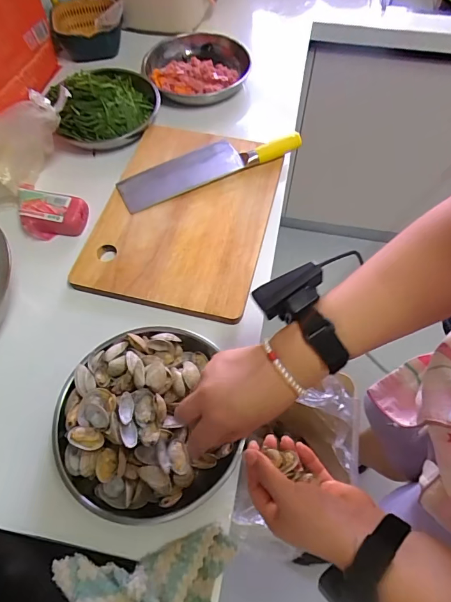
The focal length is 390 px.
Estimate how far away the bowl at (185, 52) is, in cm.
81.2
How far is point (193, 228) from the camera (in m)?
0.612
